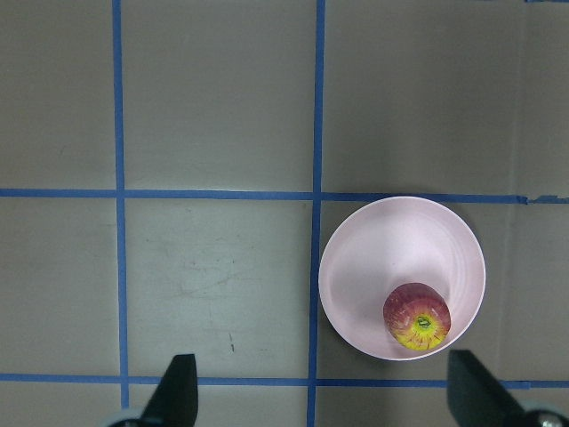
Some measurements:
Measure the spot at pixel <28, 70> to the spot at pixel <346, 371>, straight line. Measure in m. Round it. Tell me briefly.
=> Straight line: 0.54 meters.
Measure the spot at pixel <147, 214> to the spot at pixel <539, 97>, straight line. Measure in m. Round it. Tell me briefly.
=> Straight line: 0.50 meters.
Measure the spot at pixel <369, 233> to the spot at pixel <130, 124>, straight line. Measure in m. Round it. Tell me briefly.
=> Straight line: 0.32 meters.
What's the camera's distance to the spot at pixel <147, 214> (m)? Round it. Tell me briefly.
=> Maybe 0.51 meters.
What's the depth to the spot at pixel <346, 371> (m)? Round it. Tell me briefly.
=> It's about 0.53 meters away.
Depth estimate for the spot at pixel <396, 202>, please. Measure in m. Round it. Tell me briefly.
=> It's 0.49 meters away.
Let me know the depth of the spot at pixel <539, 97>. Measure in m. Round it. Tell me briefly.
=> Depth: 0.50 meters.
